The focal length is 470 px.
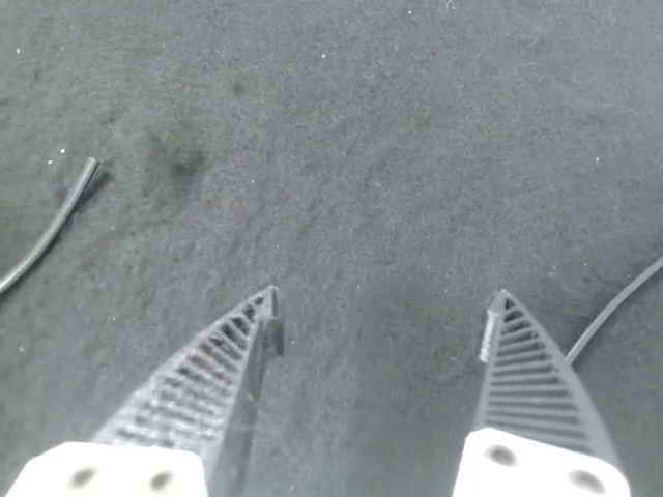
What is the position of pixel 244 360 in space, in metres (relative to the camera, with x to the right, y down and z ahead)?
(-0.017, 0.026, 0.102)

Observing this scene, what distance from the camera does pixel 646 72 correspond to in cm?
20.0

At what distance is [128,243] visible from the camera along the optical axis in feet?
0.61

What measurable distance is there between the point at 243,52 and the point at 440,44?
0.09 m

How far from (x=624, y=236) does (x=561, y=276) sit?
0.03 m

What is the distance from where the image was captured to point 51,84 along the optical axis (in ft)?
0.70

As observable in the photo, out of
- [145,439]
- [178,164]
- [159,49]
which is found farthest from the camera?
[159,49]

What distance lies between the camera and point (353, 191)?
0.619 feet

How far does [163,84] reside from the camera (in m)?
0.21

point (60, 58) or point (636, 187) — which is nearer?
point (636, 187)

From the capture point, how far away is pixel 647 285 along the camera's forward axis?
170mm

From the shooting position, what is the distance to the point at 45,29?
0.741 feet

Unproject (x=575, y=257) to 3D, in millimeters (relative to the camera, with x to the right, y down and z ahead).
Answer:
(92, 6, 175)

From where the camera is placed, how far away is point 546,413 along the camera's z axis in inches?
3.41

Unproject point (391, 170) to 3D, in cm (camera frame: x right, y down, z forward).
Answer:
(2.7, -2.9, 19.1)

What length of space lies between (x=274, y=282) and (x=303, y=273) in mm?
11

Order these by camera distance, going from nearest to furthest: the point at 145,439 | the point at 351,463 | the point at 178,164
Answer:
1. the point at 145,439
2. the point at 351,463
3. the point at 178,164

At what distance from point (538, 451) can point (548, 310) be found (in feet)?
0.34

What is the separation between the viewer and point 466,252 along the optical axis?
178 millimetres

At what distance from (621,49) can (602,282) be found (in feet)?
0.35

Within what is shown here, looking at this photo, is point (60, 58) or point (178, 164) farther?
point (60, 58)

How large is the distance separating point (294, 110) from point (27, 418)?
0.509 ft

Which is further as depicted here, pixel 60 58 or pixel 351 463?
pixel 60 58
